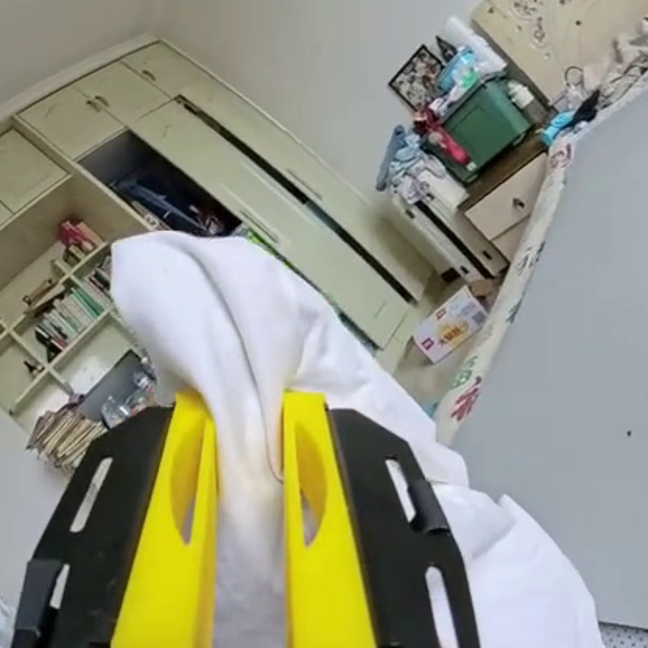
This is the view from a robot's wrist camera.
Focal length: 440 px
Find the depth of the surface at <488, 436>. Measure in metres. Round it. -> 0.68 metres.
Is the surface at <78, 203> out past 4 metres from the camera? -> Nope.
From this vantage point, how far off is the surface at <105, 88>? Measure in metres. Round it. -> 2.91 metres.
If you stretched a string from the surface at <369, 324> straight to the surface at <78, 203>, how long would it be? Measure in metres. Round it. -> 2.34 metres.
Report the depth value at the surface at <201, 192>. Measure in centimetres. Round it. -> 311 centimetres.
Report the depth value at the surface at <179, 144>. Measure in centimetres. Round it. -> 307 centimetres.
